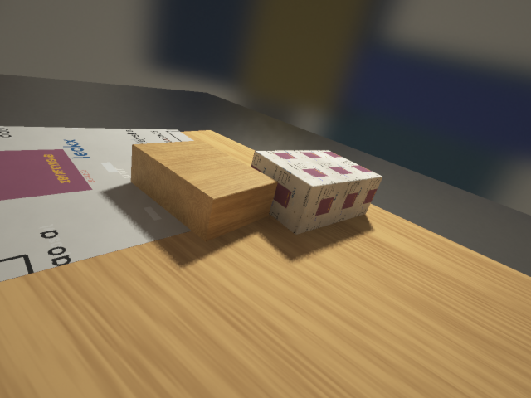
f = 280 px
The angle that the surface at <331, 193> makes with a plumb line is 0 deg.
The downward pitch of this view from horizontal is 25 deg.
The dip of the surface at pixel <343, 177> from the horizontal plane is 2 deg.
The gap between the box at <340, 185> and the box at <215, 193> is 0.007 meters.
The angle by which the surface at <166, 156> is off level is 0 deg.
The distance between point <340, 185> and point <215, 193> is 0.194 meters.
